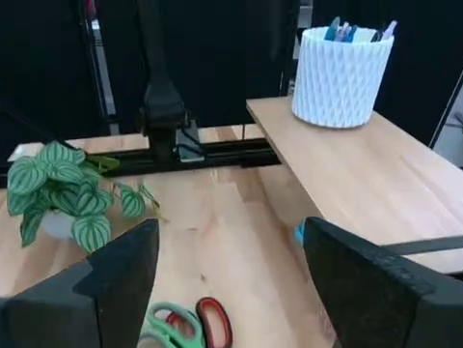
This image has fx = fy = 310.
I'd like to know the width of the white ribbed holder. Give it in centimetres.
11.3 cm
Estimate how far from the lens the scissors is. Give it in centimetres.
35.0 cm
